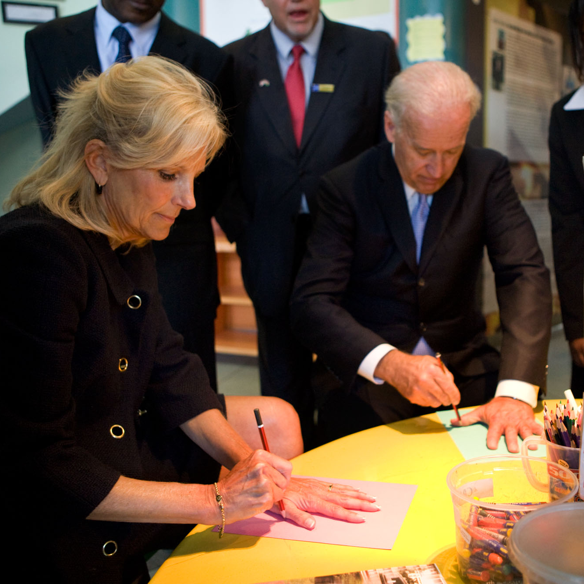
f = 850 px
> Can you estimate how wide the red pencil @ (266, 449) actually is?
0.7 centimetres
> Could you tell me the width of the man in dark suit background @ (423, 273)?
a. 47.0 centimetres
b. 177.6 centimetres
c. 91.4 centimetres
a. 47.0 centimetres
> What does the gold bracelet measure lengthwise?
a. 1.5 centimetres
b. 6.3 centimetres
c. 3.1 centimetres
b. 6.3 centimetres
> longest dimension the plastic tub of crayons @ (500, 507)
a. 5.6 centimetres
b. 8.9 centimetres
c. 3.5 centimetres
d. 14.2 centimetres
d. 14.2 centimetres
